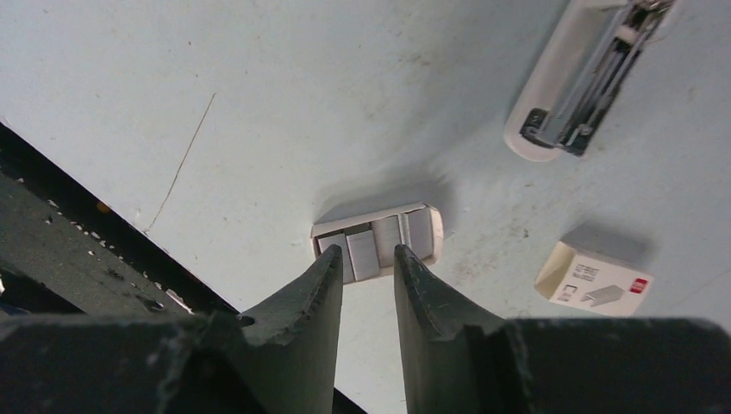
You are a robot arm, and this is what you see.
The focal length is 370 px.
is the spot at (273,192) closer than 8.5 centimetres to the camera
(yes/no) No
is the spot at (199,305) closer than 14 centimetres to the camera
(yes/no) No
is the spot at (171,363) closer than 2 centimetres to the camera
(yes/no) No
is the spot at (170,305) closer than 8 centimetres to the camera
(yes/no) No
is the spot at (567,311) closer than 50 centimetres to the camera
(yes/no) Yes
